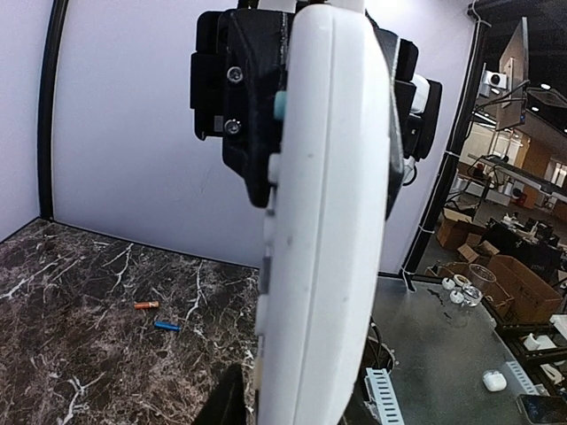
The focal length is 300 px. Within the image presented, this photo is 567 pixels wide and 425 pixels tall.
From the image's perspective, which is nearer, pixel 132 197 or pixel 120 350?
pixel 120 350

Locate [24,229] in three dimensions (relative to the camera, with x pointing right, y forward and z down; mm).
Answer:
(-614, 564, 39)

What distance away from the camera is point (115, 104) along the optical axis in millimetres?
616

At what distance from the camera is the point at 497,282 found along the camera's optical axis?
1.728 metres

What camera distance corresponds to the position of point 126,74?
0.591 meters

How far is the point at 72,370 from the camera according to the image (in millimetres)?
317

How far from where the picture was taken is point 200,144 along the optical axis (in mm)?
649

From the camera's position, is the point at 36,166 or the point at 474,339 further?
the point at 36,166

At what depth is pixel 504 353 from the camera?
0.518 meters

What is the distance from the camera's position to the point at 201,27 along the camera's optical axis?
11.7 cm

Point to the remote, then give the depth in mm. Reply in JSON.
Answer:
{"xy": [323, 222], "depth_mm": 48}

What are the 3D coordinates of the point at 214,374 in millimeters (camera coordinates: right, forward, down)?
(-18, 81, 48)

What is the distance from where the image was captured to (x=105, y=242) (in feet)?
2.060

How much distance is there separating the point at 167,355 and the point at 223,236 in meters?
0.364

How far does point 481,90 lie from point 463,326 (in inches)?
22.52

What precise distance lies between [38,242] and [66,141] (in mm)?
272

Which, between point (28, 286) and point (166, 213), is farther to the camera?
point (166, 213)
